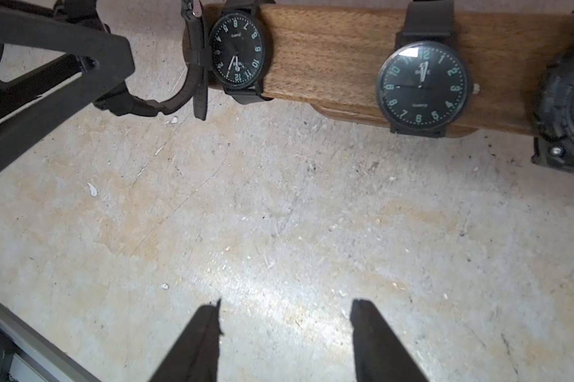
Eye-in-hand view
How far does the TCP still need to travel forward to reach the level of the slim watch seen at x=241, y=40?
11.9 centimeters forward.
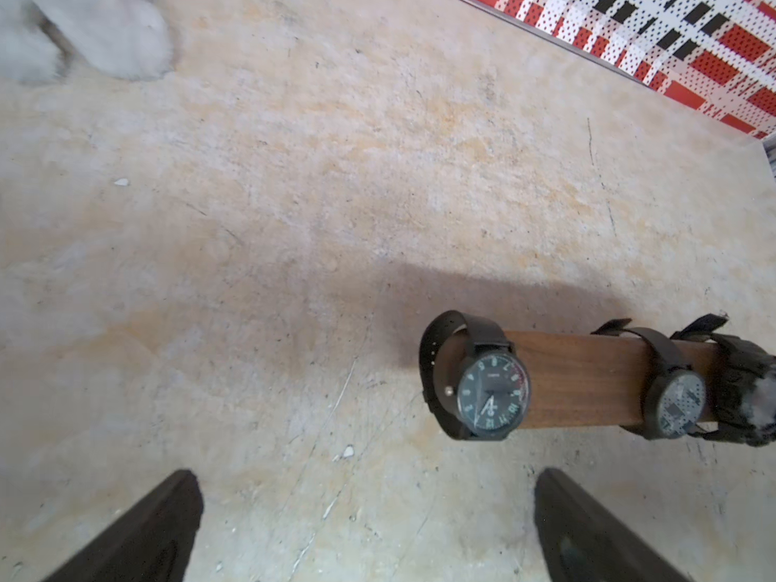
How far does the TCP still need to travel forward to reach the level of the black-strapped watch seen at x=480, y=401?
6.7 centimeters forward.
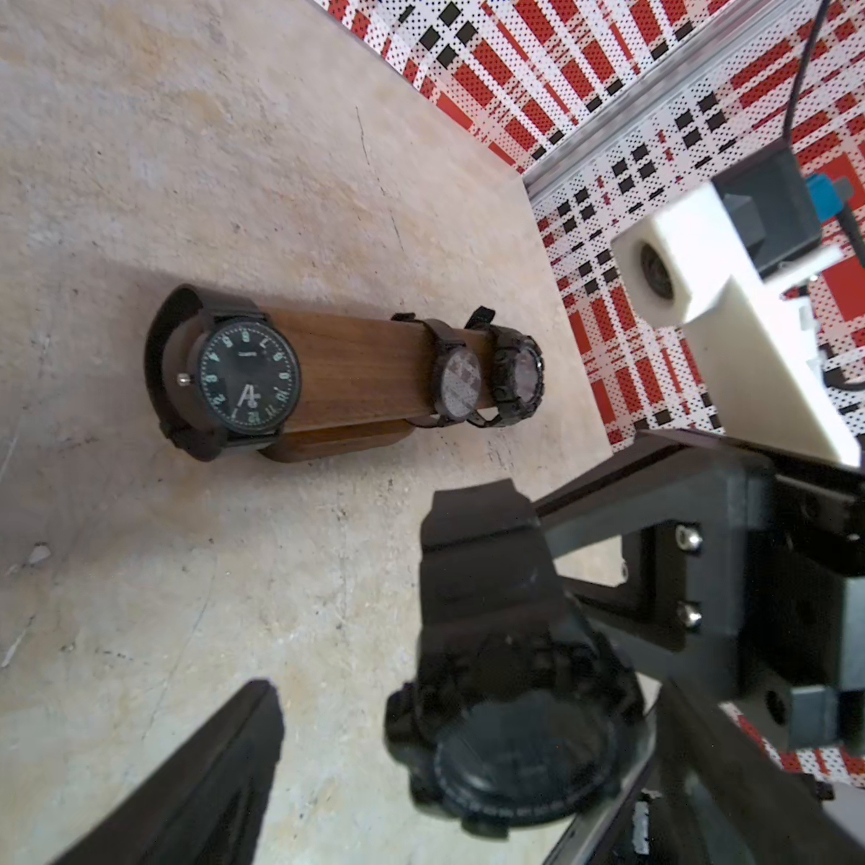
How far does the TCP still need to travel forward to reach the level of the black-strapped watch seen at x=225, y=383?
9.8 centimeters forward.
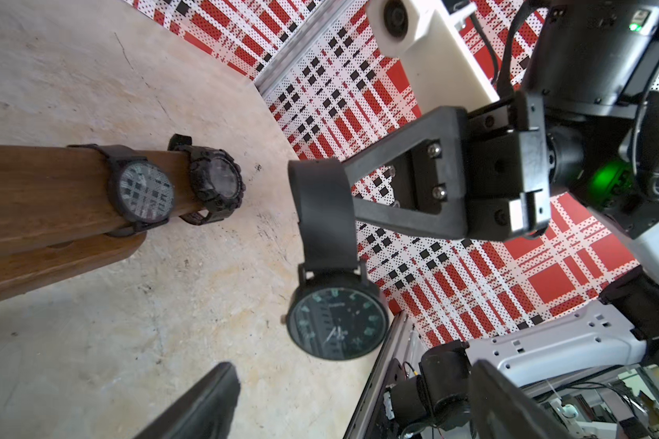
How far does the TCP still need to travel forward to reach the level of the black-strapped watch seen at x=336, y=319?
1.0 centimeters forward.
